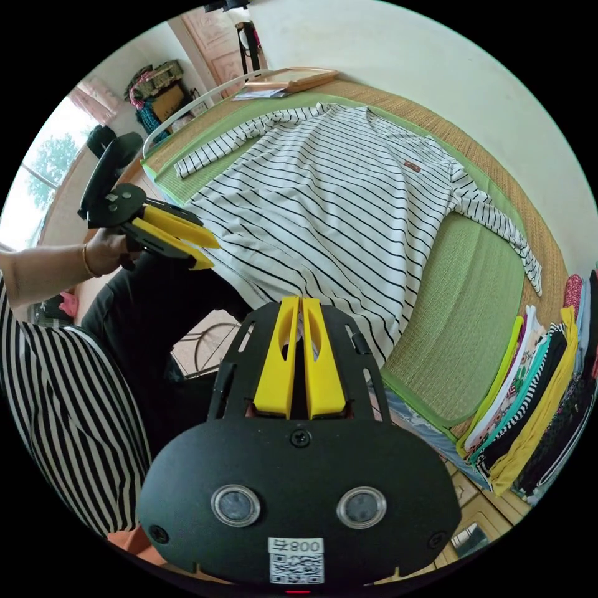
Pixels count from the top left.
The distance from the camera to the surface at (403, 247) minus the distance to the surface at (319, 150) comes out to -0.113 metres.
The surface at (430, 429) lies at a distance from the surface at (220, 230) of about 0.891 metres.
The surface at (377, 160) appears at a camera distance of 0.486 metres.
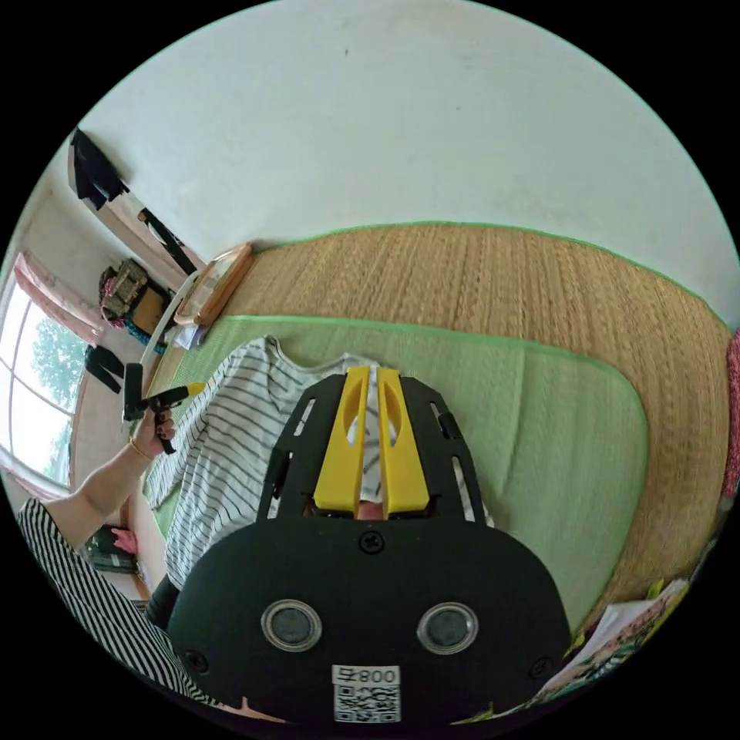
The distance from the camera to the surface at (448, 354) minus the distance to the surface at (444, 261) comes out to -0.073 metres.
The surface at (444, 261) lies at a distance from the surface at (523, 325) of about 0.222 metres.
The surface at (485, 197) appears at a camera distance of 0.364 metres.
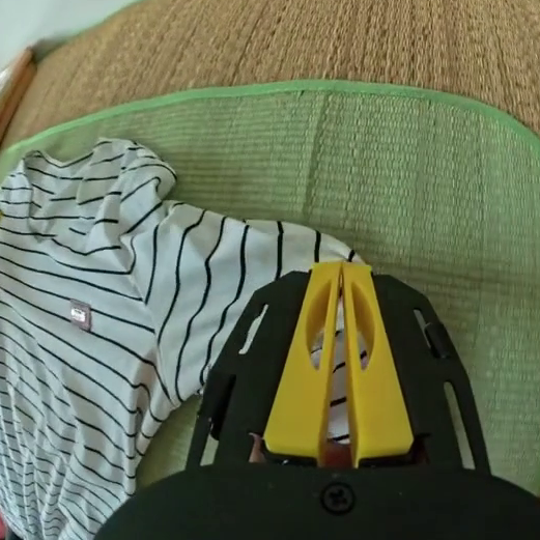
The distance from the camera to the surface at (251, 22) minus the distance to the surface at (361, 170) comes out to 0.090 metres.
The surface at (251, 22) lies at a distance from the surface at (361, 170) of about 0.308 metres.
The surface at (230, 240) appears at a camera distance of 0.247 metres.
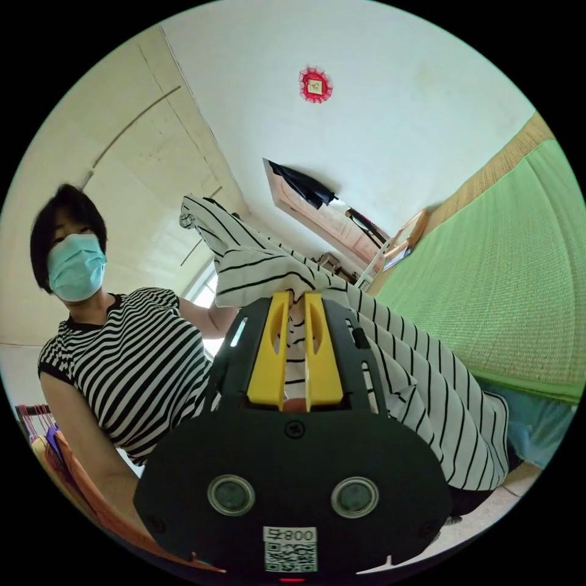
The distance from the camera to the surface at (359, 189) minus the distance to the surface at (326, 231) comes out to -1.999 metres.
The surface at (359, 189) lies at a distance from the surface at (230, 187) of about 4.401 metres.
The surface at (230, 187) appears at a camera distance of 4.666 metres.
